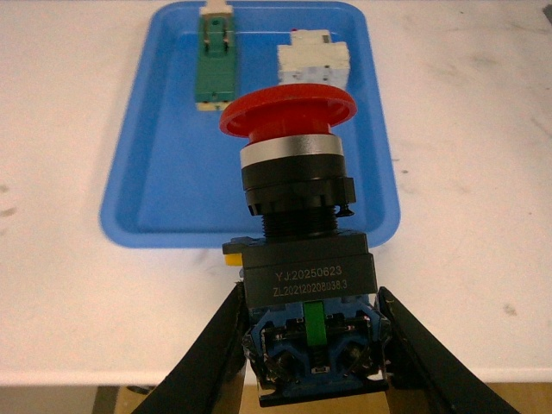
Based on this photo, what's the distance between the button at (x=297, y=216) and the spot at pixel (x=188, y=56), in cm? 40.7 centimeters
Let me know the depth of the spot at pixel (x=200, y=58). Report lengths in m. 0.379 meters
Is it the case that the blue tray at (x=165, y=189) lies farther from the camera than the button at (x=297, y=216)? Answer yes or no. yes
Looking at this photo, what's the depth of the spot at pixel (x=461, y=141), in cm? 37.4 centimeters
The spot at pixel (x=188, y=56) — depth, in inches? 16.7 inches
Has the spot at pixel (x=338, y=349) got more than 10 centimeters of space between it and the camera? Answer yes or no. no
